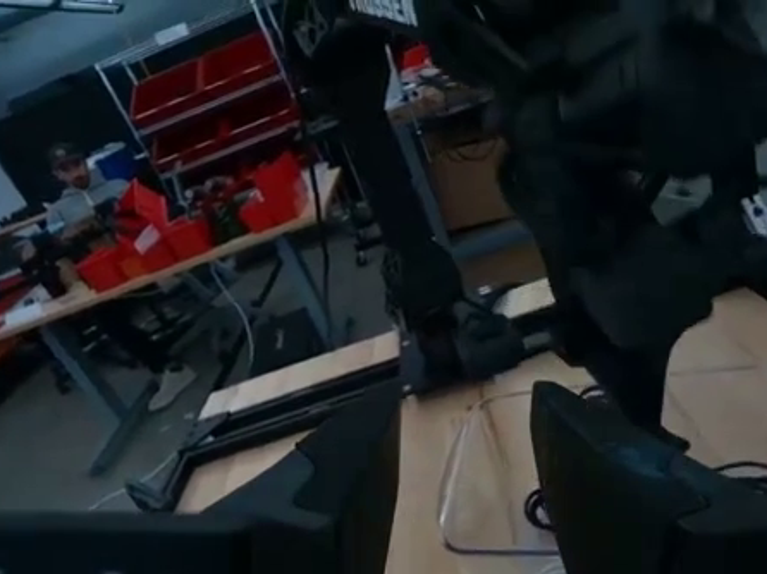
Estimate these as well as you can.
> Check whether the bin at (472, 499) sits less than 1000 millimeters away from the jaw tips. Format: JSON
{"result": true}
